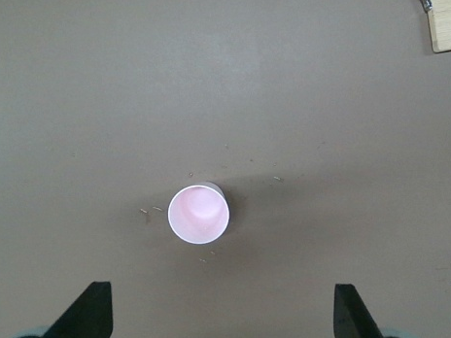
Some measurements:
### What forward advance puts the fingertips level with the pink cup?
38.2 centimetres

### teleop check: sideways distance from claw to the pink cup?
left by 6.2 centimetres

